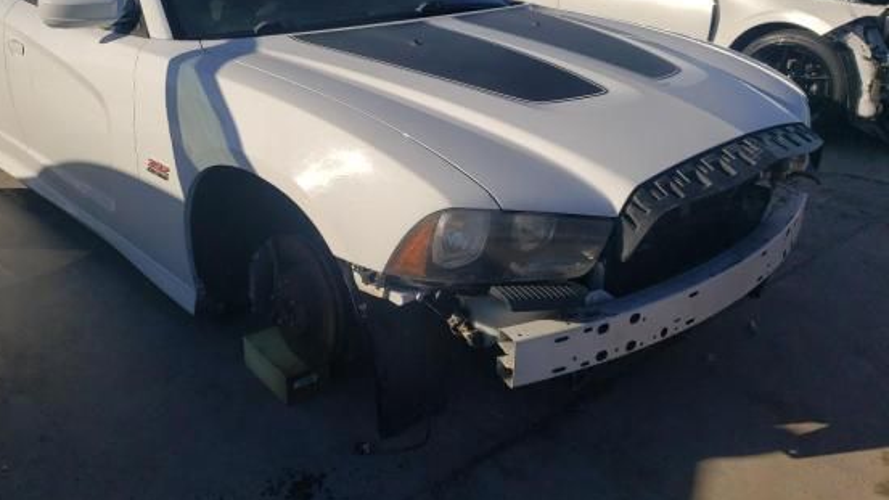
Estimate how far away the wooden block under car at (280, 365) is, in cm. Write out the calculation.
Opposite edges: (248, 333), (302, 395)
True size ≈ 26.9 cm
Size in pixels = √((302 − 248)² + (395 − 333)²) = 82 px
Focal length ≈ 830 px
Distance = focal length × true size / size in pixels = 830 × 26.9 / 82 = 272.3 cm
